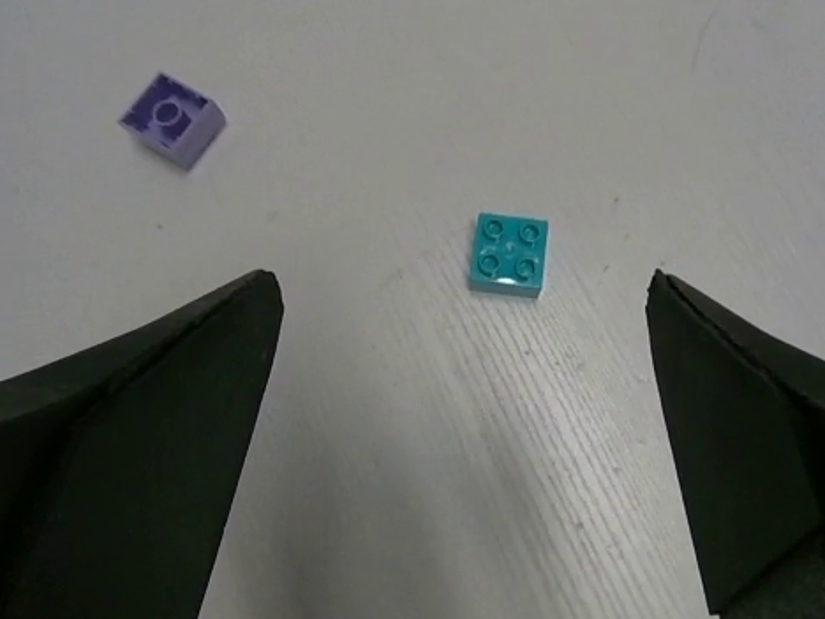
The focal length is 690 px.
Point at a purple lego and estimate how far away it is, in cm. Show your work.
Pixel: (177, 122)
Edges: (142, 94), (207, 146)
Span in the image = sqrt((207 - 142)**2 + (146 - 94)**2) = 83 px
Real span ~ 3.7 cm
Distance from the camera = focal length * real span / span in the image = 690 * 3.7 / 83 = 30.8 cm
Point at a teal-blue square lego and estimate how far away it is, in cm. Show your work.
Pixel: (510, 246)
Edges: (504, 294), (514, 217)
Span in the image = sqrt((514 - 504)**2 + (294 - 217)**2) = 78 px
Real span ~ 3.4 cm
Distance from the camera = focal length * real span / span in the image = 690 * 3.4 / 78 = 30.1 cm
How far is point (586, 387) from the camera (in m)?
0.303
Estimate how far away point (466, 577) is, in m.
0.276
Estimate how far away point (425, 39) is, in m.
0.359
